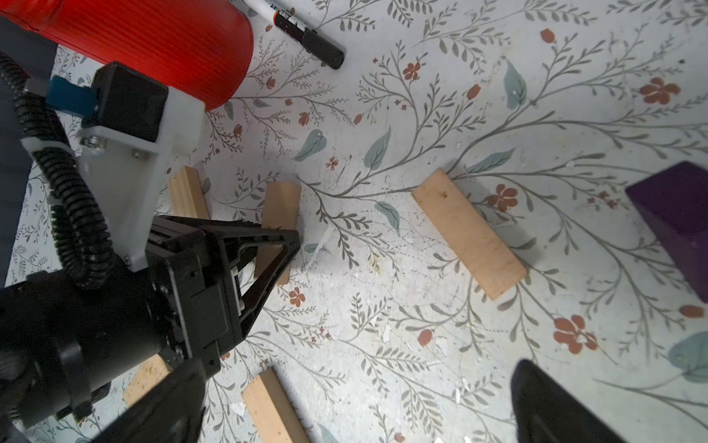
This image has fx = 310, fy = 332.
* **the purple block seen at (x=707, y=236) ↔ the spot at (x=322, y=422) distance:** 0.23 metres
* **the spot at (x=210, y=424) / the spot at (x=196, y=305) distance:** 0.18 metres
* **measured depth of the purple block seen at (x=707, y=236):** 0.12 metres
* **the spot at (x=415, y=22) depth from viewpoint:** 0.22 metres
* **range to the spot at (x=210, y=424):** 0.28 metres
* **the spot at (x=196, y=305) depth estimate:** 0.16 metres
* **camera proximity the spot at (x=466, y=3) vs the spot at (x=568, y=129):** The spot at (x=568, y=129)
* **range to the spot at (x=693, y=373):** 0.14 metres
